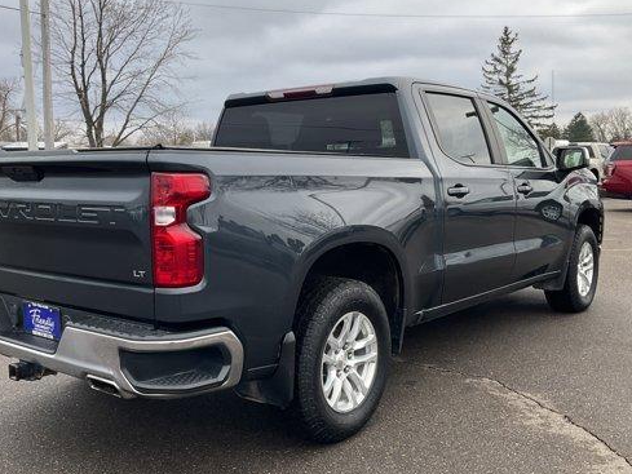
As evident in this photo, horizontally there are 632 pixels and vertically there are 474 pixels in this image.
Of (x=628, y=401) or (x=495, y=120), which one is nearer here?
(x=628, y=401)

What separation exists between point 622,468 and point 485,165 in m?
2.18

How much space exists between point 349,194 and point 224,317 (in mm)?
1012

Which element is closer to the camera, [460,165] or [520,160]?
[460,165]

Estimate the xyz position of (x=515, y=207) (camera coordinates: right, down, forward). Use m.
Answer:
(1.44, -0.21, 4.99)

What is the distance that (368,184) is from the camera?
3.60 metres

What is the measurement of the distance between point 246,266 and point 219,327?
0.28 meters

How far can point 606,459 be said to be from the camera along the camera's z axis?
3331 mm

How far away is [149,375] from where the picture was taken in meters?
2.69

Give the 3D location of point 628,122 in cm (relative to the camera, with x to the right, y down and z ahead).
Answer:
(3427, -1260, 7622)

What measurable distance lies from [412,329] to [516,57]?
6694 centimetres

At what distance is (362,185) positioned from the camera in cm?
355

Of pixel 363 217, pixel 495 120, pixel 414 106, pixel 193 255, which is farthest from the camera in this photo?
pixel 495 120

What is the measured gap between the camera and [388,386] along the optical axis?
437 centimetres

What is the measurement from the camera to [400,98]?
4188 millimetres

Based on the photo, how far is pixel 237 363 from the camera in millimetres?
2838

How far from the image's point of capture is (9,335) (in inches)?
127

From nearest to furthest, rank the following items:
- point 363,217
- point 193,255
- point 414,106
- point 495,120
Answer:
point 193,255, point 363,217, point 414,106, point 495,120

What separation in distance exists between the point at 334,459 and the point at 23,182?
201 cm

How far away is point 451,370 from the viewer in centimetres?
470

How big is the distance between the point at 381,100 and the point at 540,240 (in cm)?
196

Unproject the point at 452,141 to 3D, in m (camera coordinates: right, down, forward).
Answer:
(0.90, -0.63, 4.51)

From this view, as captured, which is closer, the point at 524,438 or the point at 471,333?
the point at 524,438
